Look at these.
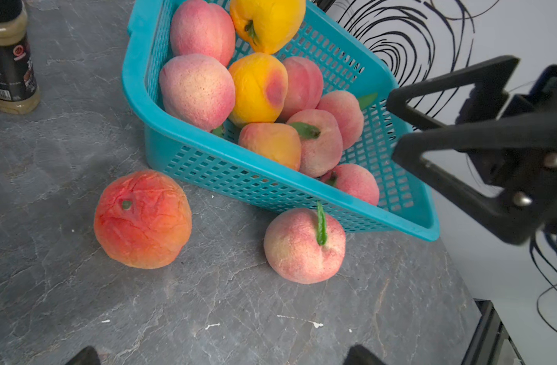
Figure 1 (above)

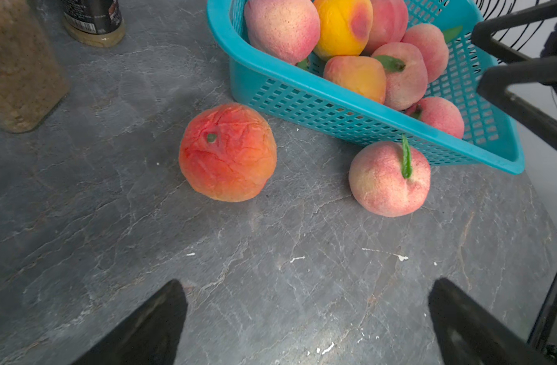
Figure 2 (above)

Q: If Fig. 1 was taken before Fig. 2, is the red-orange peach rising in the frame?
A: Yes.
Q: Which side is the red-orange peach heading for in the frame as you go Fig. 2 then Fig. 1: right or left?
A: Left.
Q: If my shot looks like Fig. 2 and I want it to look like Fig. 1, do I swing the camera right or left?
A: Right.
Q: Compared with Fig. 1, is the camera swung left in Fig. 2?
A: Yes.
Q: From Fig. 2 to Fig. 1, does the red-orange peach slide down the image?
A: Yes.
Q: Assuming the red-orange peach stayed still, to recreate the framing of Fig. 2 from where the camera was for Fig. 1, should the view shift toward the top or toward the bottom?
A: Toward the bottom.
